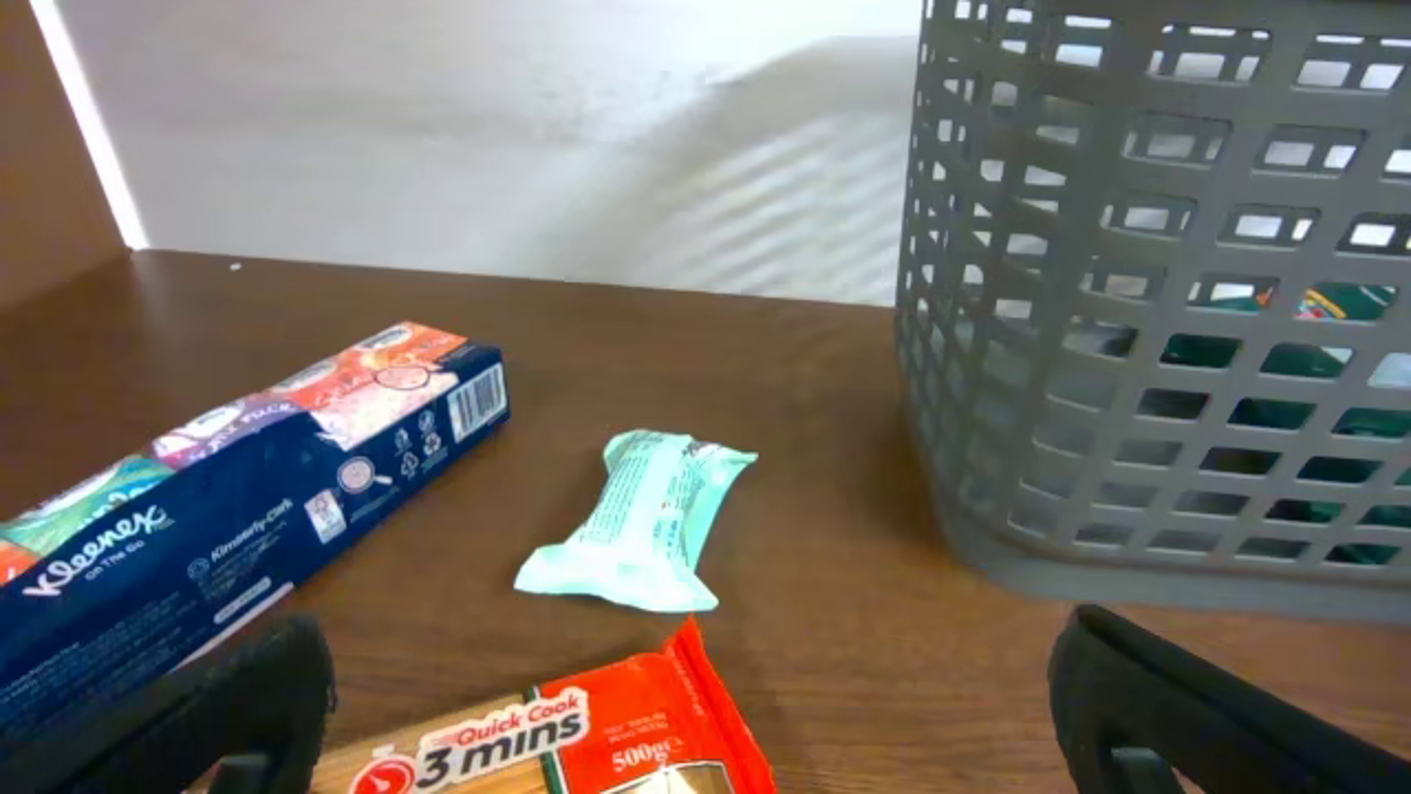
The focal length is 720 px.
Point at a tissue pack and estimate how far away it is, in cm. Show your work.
Location: (243, 519)
Edge pixels: (173, 431), (276, 601)
Size in the image = sqrt((276 - 173)^2 + (601 - 431)^2) = 199 px
Physical size ≈ 8.6 cm
Distance = focal length * physical size / size in the image = 720 * 8.6 / 199 = 31.1 cm
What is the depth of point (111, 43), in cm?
54.6
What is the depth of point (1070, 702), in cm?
9.3
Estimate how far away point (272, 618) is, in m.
0.30
